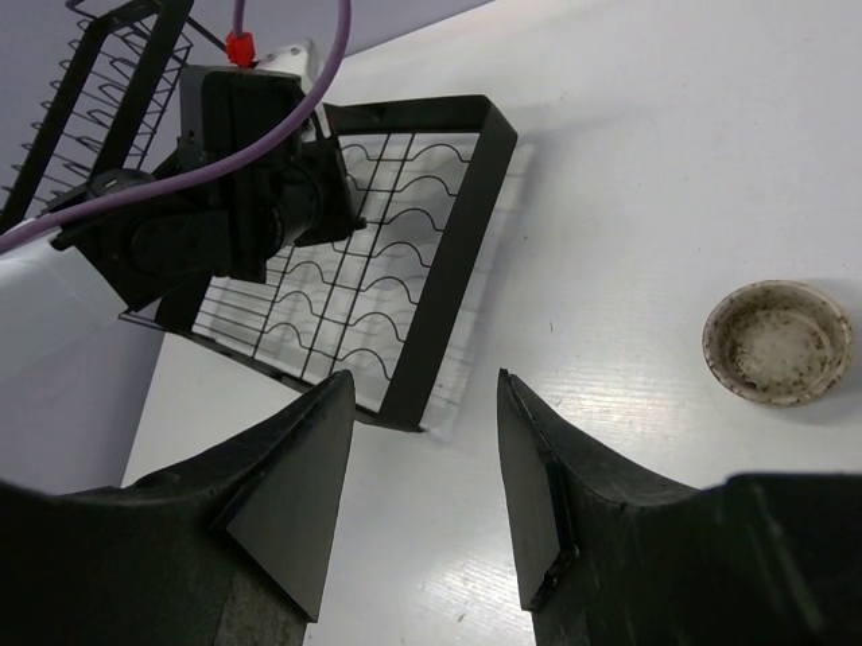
The Euclidean distance from the gripper fingertips to the beige speckled cup is 27.2 cm.
